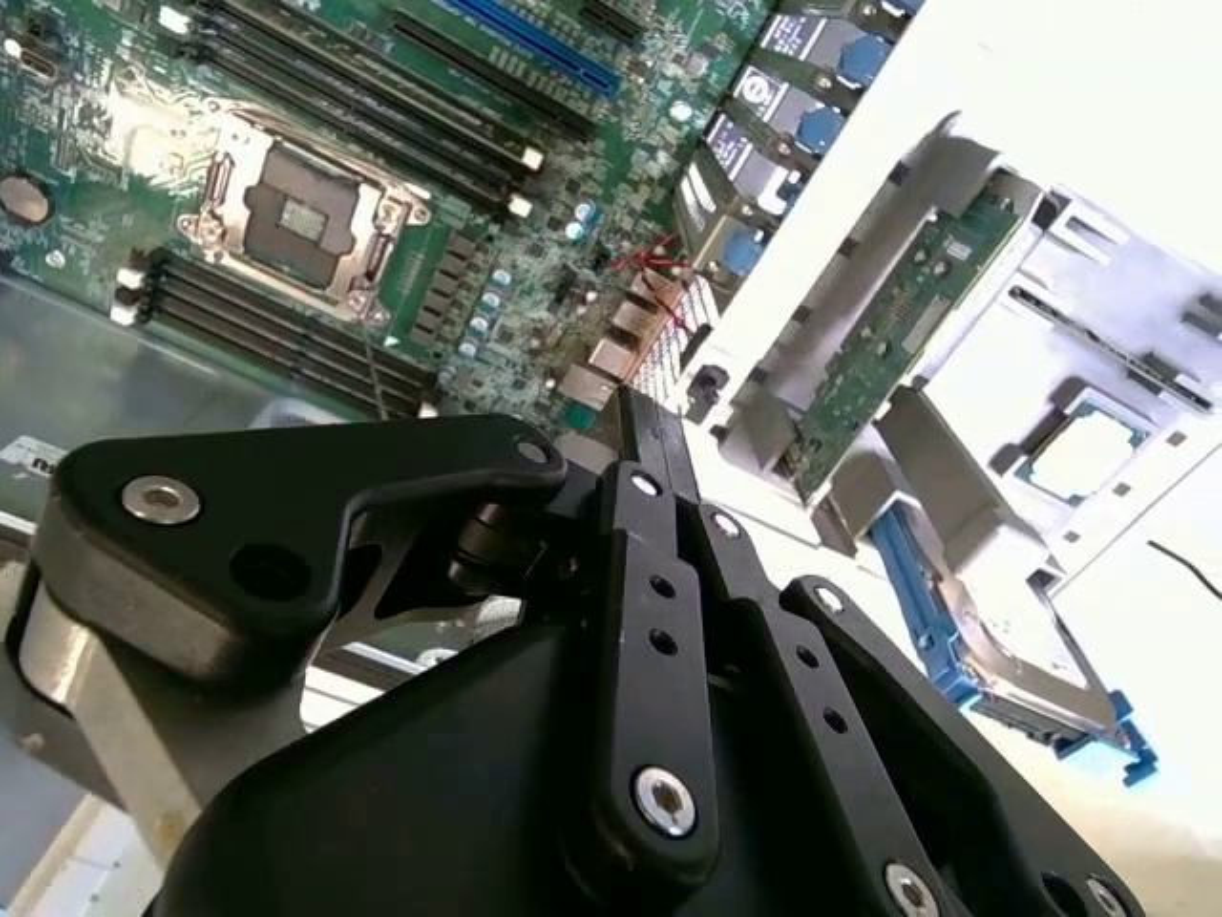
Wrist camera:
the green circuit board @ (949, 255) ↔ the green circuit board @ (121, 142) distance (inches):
14.3
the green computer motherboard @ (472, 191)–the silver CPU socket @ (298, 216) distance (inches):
3.2
